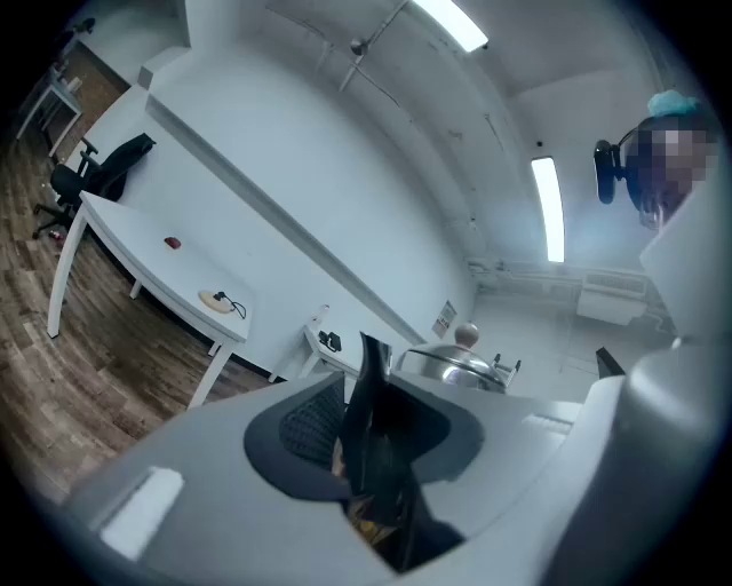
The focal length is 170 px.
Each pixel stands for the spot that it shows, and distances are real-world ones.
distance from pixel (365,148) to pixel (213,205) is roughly 1.65 m
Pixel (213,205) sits 1.15 m from the camera.
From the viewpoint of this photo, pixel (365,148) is 1.59 m away.
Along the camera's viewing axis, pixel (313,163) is 1.38 m out.
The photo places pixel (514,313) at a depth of 2.46 m.
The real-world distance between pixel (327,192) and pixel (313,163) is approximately 0.33 m.
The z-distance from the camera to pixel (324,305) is 1.79 m.
